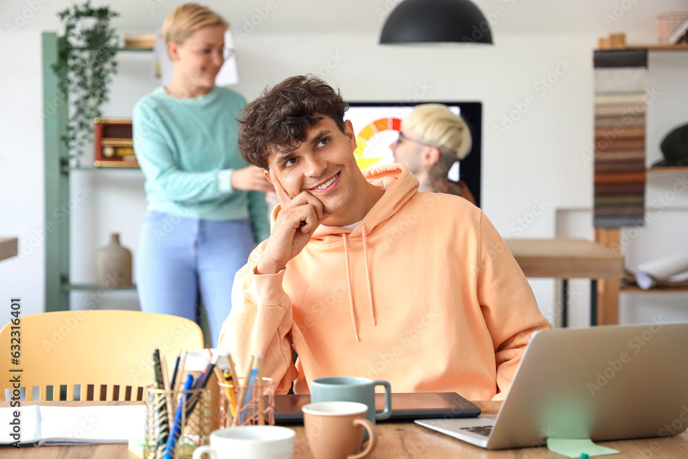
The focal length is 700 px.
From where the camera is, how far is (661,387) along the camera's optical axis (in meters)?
0.83

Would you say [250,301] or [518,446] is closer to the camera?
[518,446]

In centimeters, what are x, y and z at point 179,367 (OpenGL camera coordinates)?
(-19, -16, -80)

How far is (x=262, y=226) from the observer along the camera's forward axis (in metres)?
2.45

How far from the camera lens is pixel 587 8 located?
3873 millimetres

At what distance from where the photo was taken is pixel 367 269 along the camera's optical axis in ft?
4.42

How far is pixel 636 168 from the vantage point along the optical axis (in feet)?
12.6

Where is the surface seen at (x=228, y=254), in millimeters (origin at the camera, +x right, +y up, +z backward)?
(-373, -82, -2270)

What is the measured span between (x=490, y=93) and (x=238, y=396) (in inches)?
136

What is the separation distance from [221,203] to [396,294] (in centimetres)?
111

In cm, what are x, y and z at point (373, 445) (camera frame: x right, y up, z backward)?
(3, -22, -71)

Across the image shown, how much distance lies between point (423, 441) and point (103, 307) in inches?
133

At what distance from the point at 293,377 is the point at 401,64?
2.90 meters

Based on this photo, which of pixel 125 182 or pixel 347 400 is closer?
pixel 347 400

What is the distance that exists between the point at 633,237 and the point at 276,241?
334cm

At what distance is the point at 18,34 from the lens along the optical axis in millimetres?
3863

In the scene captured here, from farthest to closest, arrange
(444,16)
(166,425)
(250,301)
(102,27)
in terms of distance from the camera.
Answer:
(102,27) > (444,16) > (250,301) > (166,425)

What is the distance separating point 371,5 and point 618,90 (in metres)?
1.43

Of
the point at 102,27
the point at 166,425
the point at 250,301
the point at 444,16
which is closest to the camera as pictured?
the point at 166,425

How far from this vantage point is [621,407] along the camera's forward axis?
0.83 meters

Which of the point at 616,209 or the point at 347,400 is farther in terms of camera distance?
the point at 616,209

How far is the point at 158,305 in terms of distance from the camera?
7.20ft

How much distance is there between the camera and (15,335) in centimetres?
126
